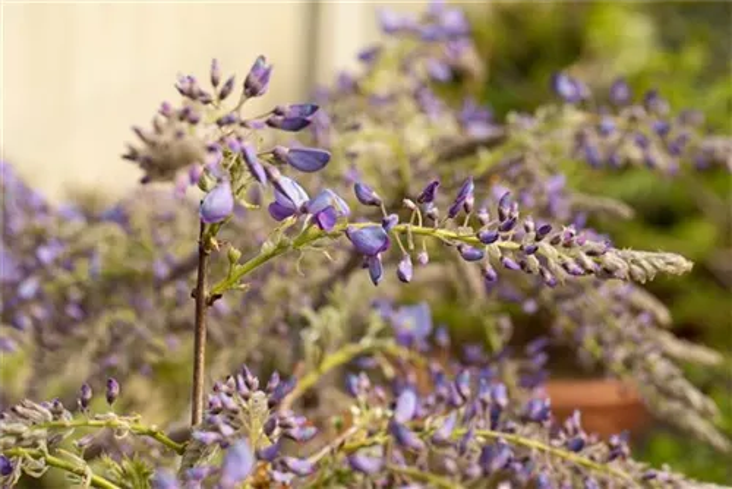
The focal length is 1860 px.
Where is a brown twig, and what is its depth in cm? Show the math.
Position in the image: (199, 330)
Edges: (195, 425), (202, 223)
Apparent size = √((202 - 195)² + (425 - 223)²) = 202 px
Physical size ≈ 6.3 cm
Depth = focal length × physical size / apparent size = 1860 × 6.3 / 202 = 58.0 cm
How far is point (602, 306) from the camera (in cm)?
84.8
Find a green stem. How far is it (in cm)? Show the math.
Position in the image: (340, 232)
Edges: (211, 290), (516, 243)
Apparent size = √((516 - 211)² + (290 - 243)²) = 309 px
Physical size ≈ 9.5 cm
Depth = focal length × physical size / apparent size = 1860 × 9.5 / 309 = 57.2 cm
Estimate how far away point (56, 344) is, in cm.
87.0
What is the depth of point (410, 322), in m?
0.865
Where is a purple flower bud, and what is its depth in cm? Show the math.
Position in the image: (303, 158)
Edges: (273, 152), (330, 160)
Apparent size = √((330 - 273)² + (160 - 152)²) = 58 px
Physical size ≈ 1.8 cm
Depth = focal length × physical size / apparent size = 1860 × 1.8 / 58 = 57.7 cm
